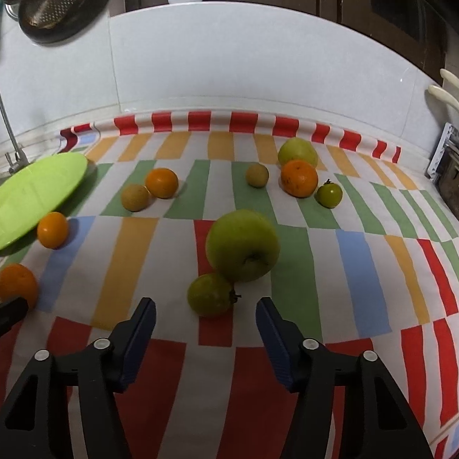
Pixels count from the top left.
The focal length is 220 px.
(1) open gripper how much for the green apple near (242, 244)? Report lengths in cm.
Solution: 4.6
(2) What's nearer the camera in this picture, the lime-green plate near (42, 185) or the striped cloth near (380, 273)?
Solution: striped cloth
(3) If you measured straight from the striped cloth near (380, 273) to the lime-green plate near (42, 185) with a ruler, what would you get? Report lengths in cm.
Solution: 42.9
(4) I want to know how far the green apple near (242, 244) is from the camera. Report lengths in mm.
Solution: 126
